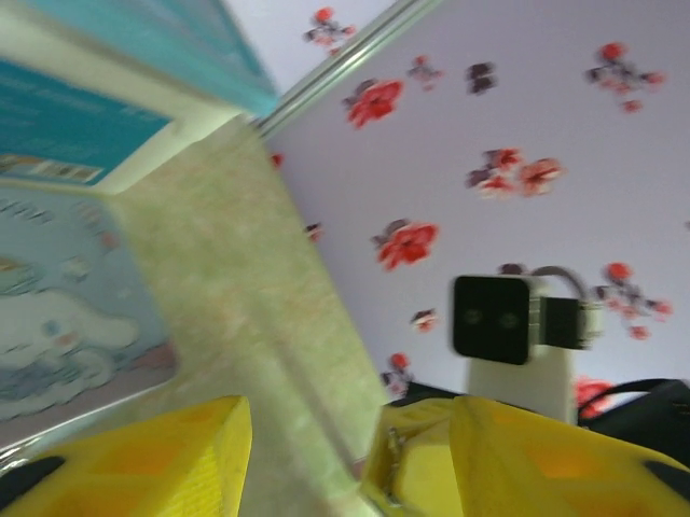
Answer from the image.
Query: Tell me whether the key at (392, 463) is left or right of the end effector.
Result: Right
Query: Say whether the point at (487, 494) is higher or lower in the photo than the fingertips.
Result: Lower
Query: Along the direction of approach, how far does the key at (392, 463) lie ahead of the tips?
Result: 0.017m
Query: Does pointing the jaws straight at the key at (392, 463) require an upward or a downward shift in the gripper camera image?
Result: Down
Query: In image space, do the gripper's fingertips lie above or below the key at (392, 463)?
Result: Above
